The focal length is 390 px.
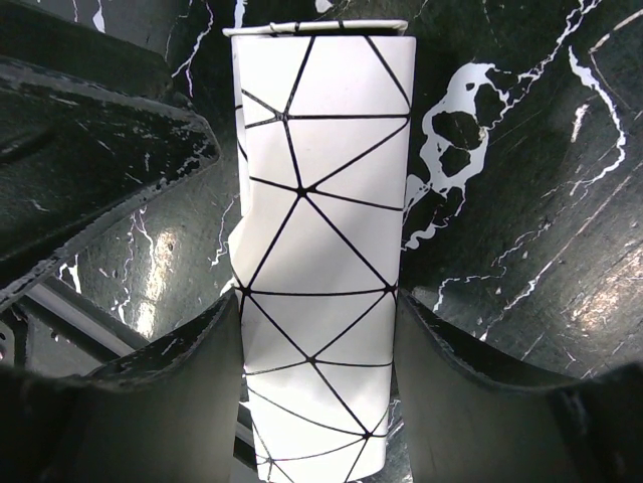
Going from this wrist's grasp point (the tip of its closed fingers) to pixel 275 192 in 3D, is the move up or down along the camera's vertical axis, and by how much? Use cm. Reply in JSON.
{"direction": "up", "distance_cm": 3.4}

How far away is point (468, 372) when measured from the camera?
0.243ft

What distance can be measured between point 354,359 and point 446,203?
0.212 ft

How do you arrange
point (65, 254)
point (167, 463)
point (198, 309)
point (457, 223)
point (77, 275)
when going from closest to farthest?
point (167, 463) < point (65, 254) < point (457, 223) < point (198, 309) < point (77, 275)

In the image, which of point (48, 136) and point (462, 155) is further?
point (462, 155)

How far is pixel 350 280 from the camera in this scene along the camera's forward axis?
0.403 feet

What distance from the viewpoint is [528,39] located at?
0.383ft

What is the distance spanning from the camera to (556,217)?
13.2 centimetres

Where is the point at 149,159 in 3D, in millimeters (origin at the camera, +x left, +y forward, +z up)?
(41, 91, 20)

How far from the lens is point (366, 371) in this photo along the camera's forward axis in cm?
13.8

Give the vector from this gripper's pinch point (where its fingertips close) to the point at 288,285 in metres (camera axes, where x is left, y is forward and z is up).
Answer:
(0.010, -0.026, 0.007)

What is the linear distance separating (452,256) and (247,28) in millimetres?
103

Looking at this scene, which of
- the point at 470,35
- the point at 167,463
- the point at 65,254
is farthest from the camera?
the point at 470,35

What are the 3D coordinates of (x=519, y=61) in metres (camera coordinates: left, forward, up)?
(-0.060, 0.120, 0.056)

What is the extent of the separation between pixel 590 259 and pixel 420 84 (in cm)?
8.3

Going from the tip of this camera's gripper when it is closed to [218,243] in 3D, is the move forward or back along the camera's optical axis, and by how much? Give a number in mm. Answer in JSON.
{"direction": "forward", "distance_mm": 36}

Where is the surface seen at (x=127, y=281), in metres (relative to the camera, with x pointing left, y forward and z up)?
(0.110, 0.217, -0.020)

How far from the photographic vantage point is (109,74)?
127mm

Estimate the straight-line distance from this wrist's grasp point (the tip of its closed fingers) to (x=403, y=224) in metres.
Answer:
0.042

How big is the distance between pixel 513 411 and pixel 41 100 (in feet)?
0.319

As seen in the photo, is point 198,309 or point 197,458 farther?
point 198,309

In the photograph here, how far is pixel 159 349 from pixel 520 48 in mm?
131

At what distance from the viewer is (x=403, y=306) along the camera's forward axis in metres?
0.126

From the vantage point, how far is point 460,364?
80 mm

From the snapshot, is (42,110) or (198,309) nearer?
(42,110)

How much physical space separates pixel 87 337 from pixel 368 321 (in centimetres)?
21.4

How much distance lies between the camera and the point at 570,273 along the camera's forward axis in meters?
0.137
